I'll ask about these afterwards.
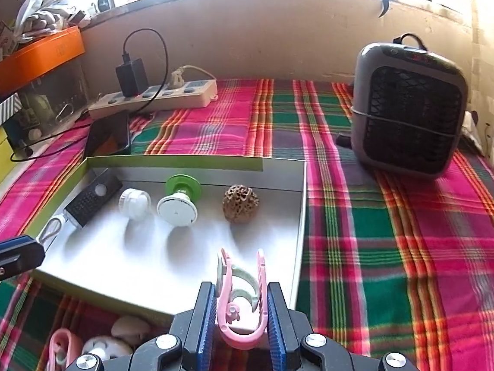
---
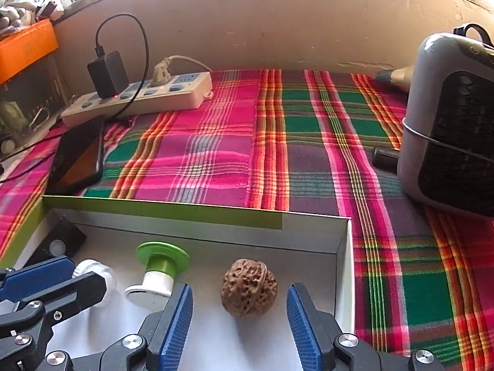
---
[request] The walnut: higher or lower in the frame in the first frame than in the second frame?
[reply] Higher
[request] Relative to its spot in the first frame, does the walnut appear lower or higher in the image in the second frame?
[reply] Lower
